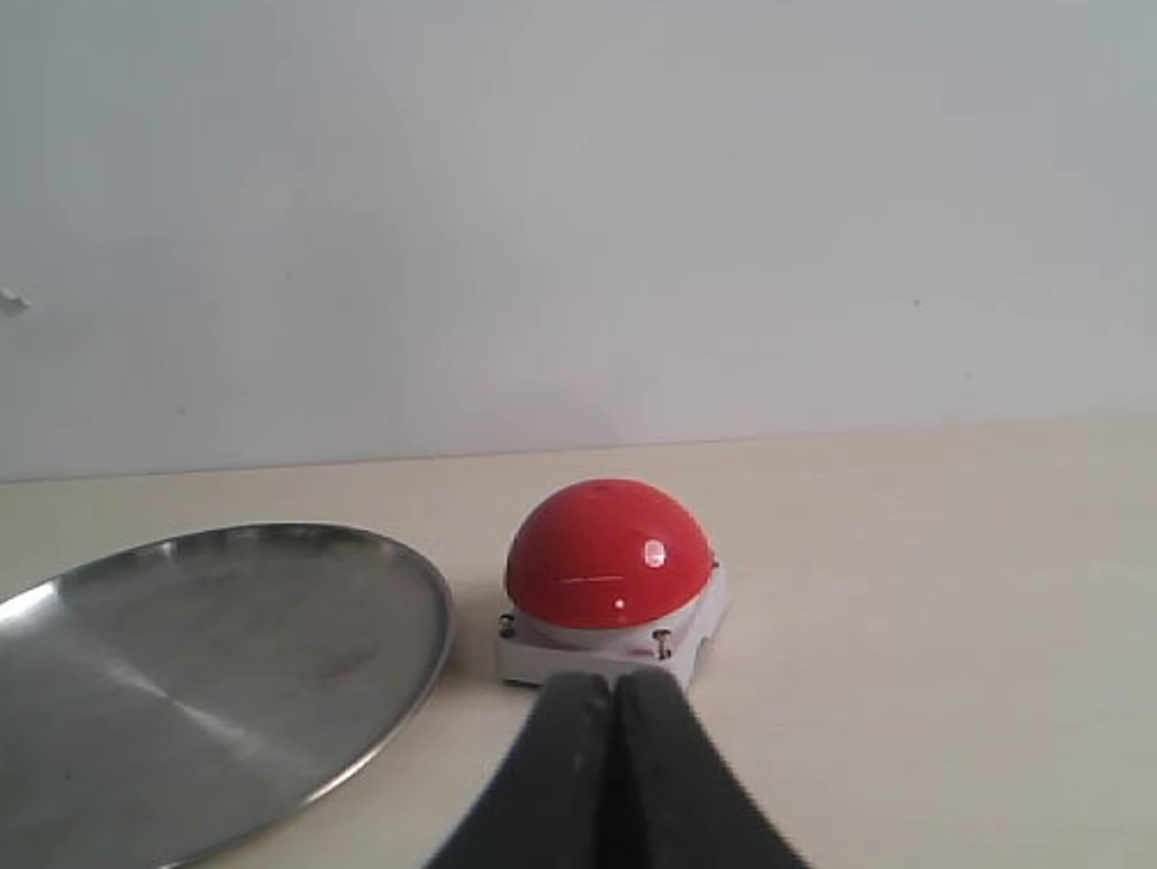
Q: In this picture, how far from the camera is the red button?
A: 46.5 centimeters.
Q: How wide is the red button, for grasping purposes?
A: 8.6 centimeters.
